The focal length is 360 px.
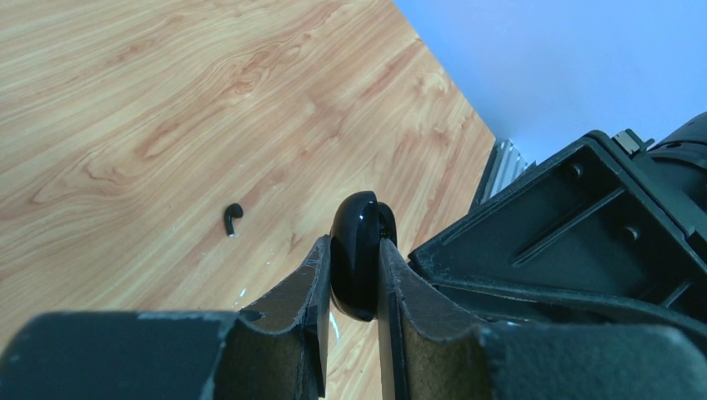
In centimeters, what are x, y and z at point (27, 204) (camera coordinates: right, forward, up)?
(-23.9, 25.6, -0.1)

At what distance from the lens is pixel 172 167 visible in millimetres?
327

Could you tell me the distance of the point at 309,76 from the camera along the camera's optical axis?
475mm

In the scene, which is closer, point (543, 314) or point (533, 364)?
point (533, 364)

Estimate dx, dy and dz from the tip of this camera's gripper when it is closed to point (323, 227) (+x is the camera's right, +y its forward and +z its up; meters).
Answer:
(-0.040, 0.264, -0.011)

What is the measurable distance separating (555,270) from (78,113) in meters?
0.36

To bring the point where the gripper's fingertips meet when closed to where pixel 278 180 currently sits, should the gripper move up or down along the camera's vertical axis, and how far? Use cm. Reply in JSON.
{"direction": "up", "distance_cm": 4.3}

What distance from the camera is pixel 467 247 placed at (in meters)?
0.13

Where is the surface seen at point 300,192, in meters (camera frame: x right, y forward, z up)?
(-0.067, 0.408, 0.012)

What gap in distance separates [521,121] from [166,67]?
672mm

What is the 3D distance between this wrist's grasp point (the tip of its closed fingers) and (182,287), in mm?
220

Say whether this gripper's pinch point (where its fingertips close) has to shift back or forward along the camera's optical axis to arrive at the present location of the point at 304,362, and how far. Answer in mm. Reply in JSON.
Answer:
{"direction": "back", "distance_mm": 74}

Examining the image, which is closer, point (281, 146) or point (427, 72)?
point (281, 146)

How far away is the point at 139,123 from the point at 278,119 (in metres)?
0.15

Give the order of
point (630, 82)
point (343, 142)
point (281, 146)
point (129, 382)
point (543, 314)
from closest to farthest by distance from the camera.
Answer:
point (129, 382) < point (543, 314) < point (281, 146) < point (343, 142) < point (630, 82)

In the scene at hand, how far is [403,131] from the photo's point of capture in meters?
0.56

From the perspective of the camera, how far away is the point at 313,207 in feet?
1.35

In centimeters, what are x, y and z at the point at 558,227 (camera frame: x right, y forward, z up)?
(7.4, 13.4, -0.9)

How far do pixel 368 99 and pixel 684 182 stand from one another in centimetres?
42.7

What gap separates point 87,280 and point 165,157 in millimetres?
120

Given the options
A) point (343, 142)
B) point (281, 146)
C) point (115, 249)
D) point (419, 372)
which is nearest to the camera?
point (419, 372)

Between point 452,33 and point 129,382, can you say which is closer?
point 129,382

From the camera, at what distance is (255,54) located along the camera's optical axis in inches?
16.89

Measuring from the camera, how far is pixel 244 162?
1.233ft

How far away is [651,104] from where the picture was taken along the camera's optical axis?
0.64 metres

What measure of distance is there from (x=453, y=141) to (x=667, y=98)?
376mm

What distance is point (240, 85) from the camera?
402mm
